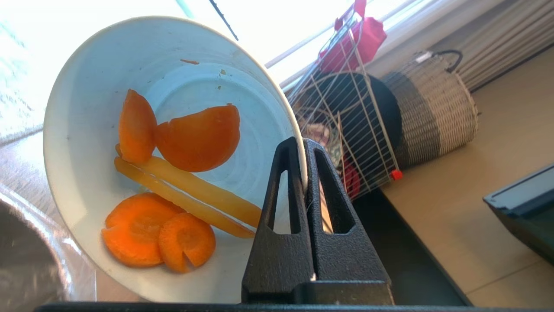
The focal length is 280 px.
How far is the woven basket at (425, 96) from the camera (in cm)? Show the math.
Actual span ~ 37.5 cm
Opposite edges: (414, 56), (442, 155)
Span in the image = sqrt((442 - 414)**2 + (155 - 56)**2) = 103 px
Distance = focal length * actual span / span in the image = 280 * 37.5 / 103 = 101.9 cm
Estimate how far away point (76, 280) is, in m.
0.232
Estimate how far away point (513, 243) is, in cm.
68.8
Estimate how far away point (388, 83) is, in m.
1.019
